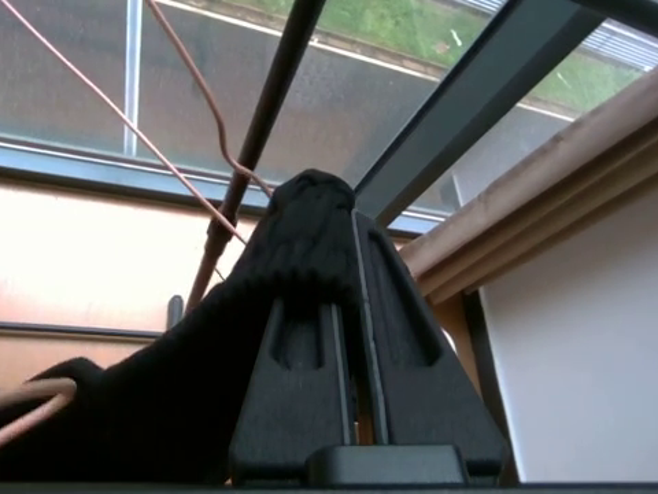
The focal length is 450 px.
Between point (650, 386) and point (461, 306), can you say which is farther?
point (461, 306)

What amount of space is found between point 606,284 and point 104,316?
4.436ft

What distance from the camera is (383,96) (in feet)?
3.902

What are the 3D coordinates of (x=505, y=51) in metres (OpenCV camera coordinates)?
(0.384, -0.427, 0.987)

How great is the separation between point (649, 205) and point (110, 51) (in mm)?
1357

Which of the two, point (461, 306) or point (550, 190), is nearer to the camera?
point (550, 190)

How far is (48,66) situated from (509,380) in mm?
1573

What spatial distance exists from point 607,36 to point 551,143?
24.4 centimetres

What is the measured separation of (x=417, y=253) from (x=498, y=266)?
246mm

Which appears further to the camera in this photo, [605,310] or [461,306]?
[461,306]

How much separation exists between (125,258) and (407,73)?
0.924 metres

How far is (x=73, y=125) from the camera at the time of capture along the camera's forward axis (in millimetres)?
1177

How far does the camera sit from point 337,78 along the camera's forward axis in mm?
1120

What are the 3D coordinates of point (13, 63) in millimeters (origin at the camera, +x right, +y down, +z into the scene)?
(-735, -426, 986)

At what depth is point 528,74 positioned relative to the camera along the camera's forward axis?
3.135 ft

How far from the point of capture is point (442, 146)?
3.778 ft

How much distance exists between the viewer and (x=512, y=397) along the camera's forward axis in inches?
56.92

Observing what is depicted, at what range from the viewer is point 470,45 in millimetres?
1074

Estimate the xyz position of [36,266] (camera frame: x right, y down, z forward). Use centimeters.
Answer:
(-78.7, 5.4, 114.6)

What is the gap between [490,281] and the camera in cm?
156.0

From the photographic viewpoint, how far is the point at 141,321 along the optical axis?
1198 mm
